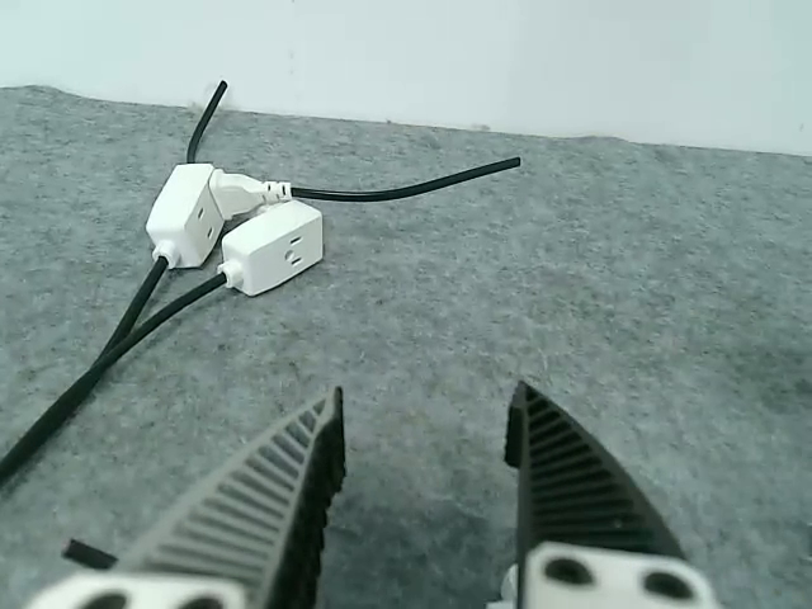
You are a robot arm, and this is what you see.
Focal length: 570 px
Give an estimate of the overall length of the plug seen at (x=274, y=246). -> ~5.7 cm.
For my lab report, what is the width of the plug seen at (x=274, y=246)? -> ~3.5 cm.
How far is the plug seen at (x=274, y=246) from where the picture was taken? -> ~27.1 cm.
